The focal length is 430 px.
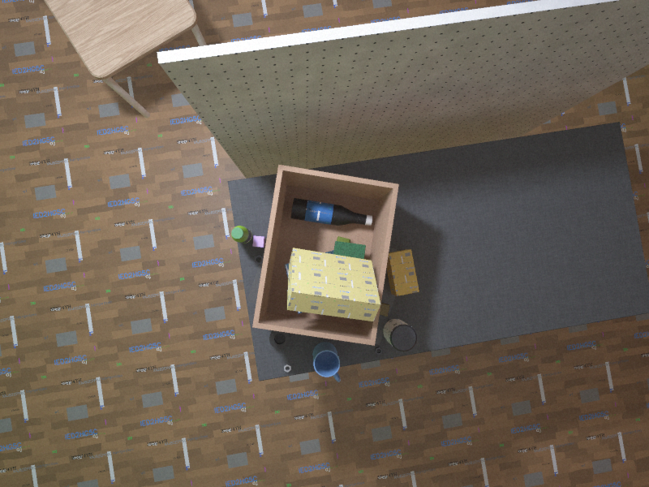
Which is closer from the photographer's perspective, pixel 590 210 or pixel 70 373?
pixel 590 210

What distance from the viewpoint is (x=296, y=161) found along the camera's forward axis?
169.3 cm

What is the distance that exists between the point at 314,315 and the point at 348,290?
0.938 ft

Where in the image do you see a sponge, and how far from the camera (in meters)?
(350,249), 1.185 meters

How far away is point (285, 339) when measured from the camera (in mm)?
1229

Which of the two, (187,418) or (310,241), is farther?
(187,418)

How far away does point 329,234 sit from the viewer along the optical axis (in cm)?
126.0

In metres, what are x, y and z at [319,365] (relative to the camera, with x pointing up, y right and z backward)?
(-0.350, -0.015, -1.222)

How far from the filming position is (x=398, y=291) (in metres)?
1.19

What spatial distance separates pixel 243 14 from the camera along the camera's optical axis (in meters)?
2.03

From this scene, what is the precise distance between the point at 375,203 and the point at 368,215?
0.06 m

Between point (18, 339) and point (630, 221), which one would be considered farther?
point (18, 339)

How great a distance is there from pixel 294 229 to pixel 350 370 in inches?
39.23

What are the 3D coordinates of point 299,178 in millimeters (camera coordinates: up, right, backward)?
(170, -65, -1123)

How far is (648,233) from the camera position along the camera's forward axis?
81.82 inches

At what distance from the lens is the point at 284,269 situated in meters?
1.25

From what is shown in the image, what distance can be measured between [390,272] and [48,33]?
6.467 ft

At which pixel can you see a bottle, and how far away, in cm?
(242, 234), 111.6 cm

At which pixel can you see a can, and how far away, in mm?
(400, 334), 1152 mm

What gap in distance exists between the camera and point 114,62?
1.54 meters
